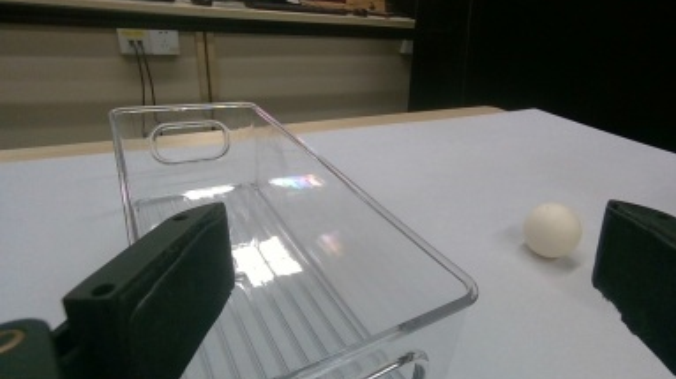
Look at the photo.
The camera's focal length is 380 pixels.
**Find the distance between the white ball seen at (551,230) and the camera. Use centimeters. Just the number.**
26.5

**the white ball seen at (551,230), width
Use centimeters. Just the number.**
3.8

